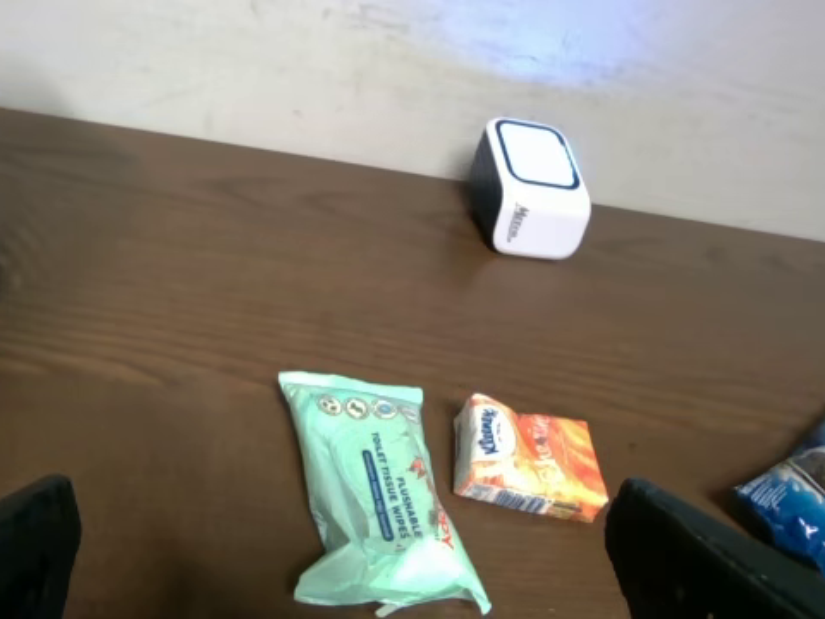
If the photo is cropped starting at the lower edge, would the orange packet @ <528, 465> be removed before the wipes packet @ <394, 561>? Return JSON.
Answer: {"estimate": "no"}
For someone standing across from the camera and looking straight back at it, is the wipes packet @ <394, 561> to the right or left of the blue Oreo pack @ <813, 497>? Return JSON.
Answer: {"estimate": "right"}
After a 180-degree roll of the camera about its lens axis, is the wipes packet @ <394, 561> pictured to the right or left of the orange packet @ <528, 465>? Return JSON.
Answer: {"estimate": "right"}
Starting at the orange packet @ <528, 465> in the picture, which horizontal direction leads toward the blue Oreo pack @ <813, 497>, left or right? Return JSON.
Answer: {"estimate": "right"}
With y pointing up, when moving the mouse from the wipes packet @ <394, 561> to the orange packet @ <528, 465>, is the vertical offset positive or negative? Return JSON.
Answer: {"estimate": "positive"}
